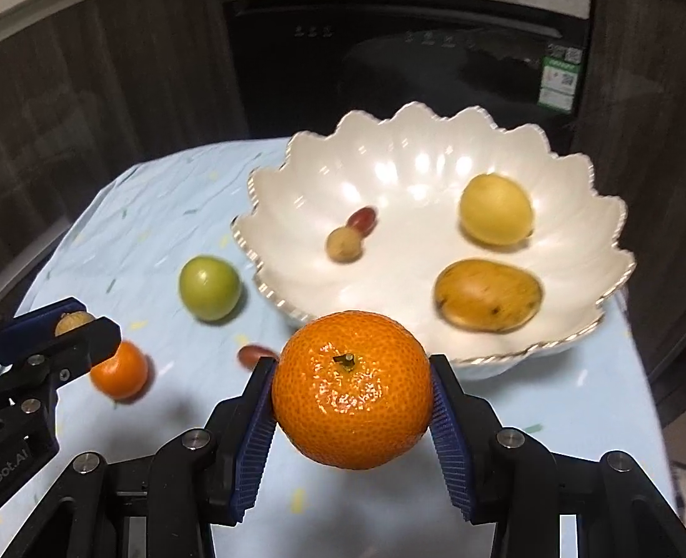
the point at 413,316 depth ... 0.264 metres.
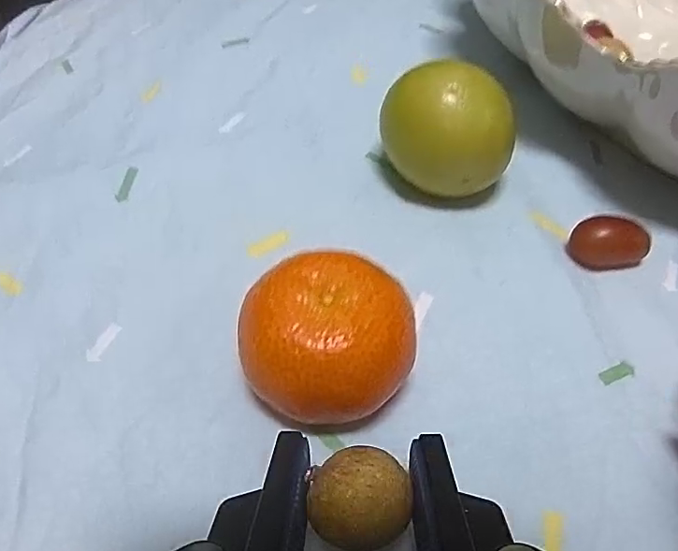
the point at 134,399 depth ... 0.152 metres.
